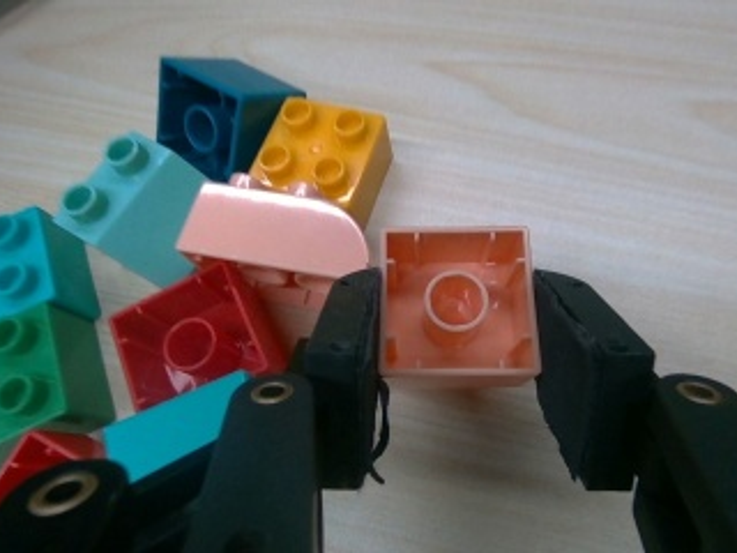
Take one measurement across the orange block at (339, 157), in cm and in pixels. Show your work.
True size ≈ 3.4 cm
Edge pixels: (273, 129), (383, 176)
Size in the image = √((383 - 273)² + (176 - 129)²) = 120 px
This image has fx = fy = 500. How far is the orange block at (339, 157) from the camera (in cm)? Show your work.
Depth = focal length × true size / size in the image = 500 × 3.4 / 120 = 14.2 cm
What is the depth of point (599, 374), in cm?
7.1
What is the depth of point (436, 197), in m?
0.15
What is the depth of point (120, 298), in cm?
14.9
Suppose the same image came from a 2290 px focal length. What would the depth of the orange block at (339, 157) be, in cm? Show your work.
Depth = focal length × true size / size in the image = 2290 × 3.4 / 120 = 64.9 cm
